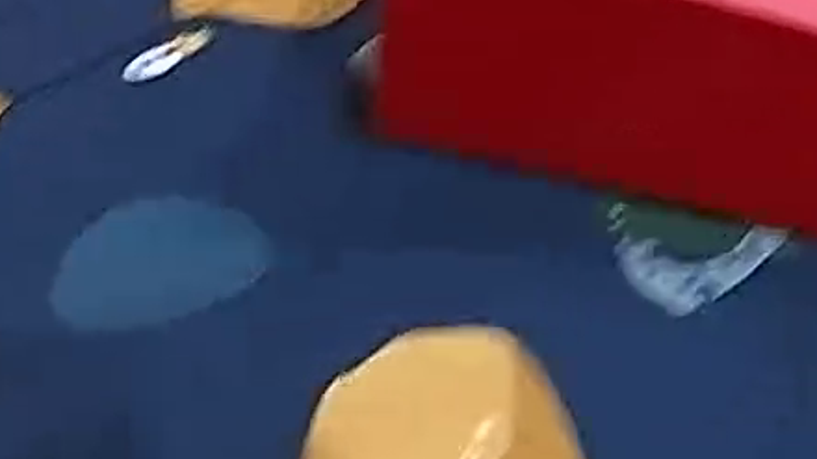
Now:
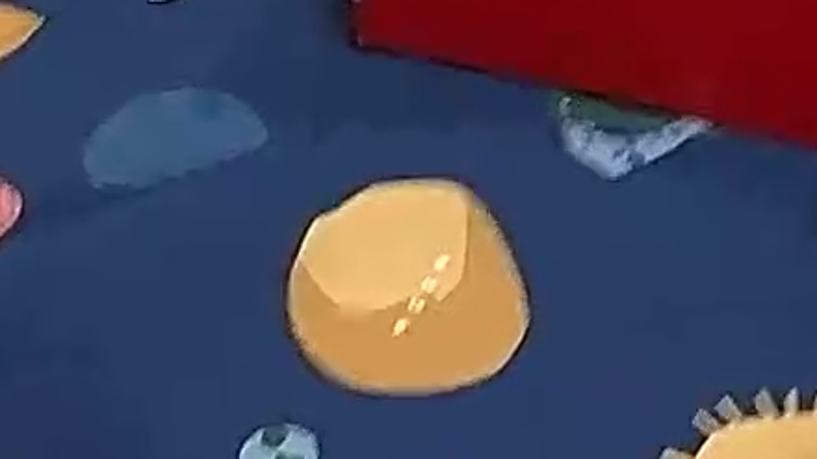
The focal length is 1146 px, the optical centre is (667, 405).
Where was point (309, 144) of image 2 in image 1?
[318, 269]
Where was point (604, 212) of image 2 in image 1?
[669, 357]
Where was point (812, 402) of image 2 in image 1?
out of view
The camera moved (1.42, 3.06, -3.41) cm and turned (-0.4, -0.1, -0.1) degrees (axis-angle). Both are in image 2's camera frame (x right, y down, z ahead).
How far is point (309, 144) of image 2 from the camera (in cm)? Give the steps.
In image 1: (318, 269)
Lens distortion: too large to triangulate
Depth by eye ~ 23.6 cm
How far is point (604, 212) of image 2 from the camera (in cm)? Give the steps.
In image 1: (669, 357)
Lens distortion: small
Without the rotation = (669, 357) rotated by (0.4, 0.1, 0.1) degrees = (671, 349)
Parallax in y = 349 - 212 = 137 px
Pixels from centre = 349 - 405 = -56 px
Depth = (focal length * move down - pixels from centre * move ahead) / parallax = (1146 * 3.06 - (-56) * (-3.41)) / 137 = (3506.76 - 190.96) / 137 = 3315.8 / 137 = 24.2 cm
